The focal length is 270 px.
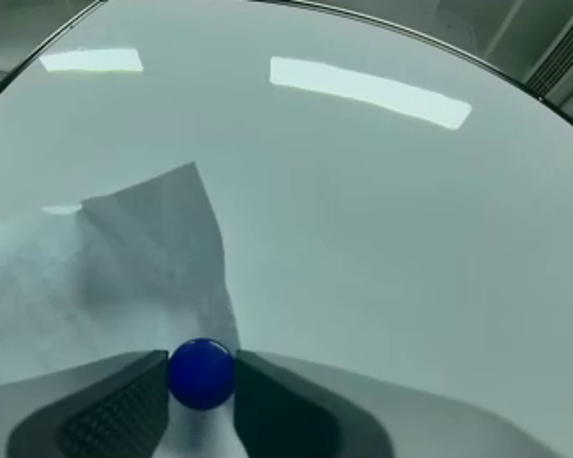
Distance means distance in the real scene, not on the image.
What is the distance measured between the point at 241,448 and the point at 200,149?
16.7 cm

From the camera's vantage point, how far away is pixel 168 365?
0.098m

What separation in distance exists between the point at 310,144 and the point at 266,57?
0.344 feet

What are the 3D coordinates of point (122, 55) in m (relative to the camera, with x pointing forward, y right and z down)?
(0.195, -0.146, -0.171)

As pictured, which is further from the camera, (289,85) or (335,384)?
(289,85)

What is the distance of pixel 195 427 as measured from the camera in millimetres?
100

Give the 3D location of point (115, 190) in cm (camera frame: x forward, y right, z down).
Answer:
(13.8, -10.2, -2.4)

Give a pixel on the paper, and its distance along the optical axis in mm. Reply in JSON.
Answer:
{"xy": [124, 259], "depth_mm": 112}

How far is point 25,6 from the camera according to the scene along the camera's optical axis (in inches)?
55.07

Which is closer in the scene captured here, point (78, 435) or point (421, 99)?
point (78, 435)

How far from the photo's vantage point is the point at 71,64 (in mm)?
183

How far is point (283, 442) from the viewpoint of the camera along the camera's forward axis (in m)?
0.075

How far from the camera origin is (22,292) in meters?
0.094

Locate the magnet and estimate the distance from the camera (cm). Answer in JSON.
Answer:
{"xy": [202, 375], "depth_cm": 10.1}

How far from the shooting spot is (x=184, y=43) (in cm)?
21.1

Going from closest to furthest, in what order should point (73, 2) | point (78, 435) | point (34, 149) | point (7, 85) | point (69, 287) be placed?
point (78, 435) < point (69, 287) < point (34, 149) < point (7, 85) < point (73, 2)

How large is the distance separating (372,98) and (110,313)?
23.7 cm

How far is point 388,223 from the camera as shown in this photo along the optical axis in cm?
16.3

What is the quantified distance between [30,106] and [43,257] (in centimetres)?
17.1
